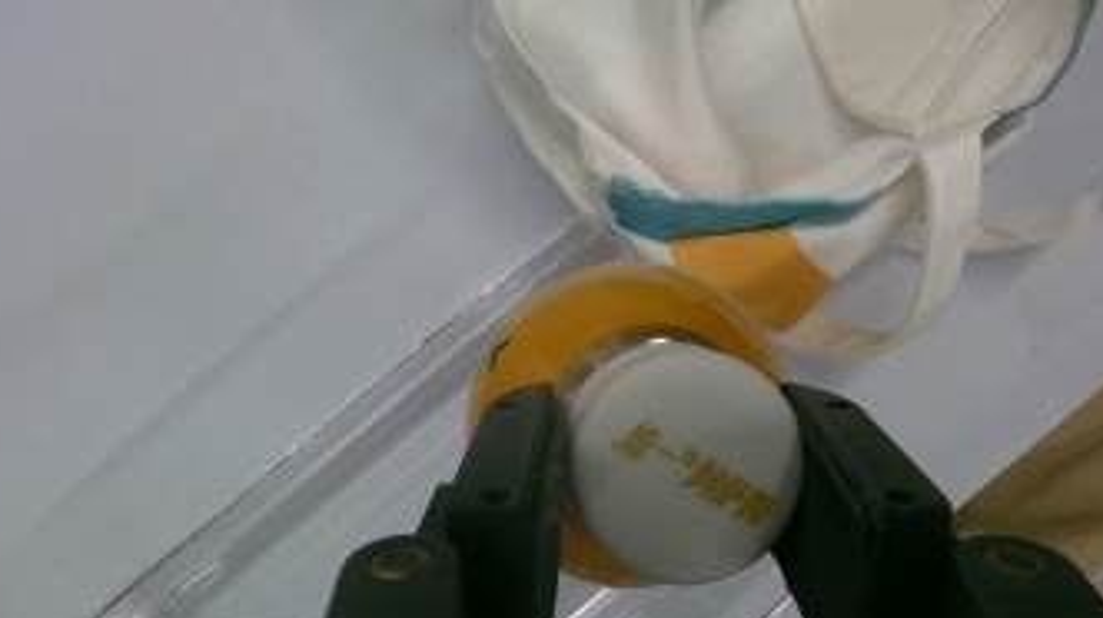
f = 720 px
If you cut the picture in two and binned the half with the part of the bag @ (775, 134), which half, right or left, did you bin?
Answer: right
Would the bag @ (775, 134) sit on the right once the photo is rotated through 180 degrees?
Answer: no
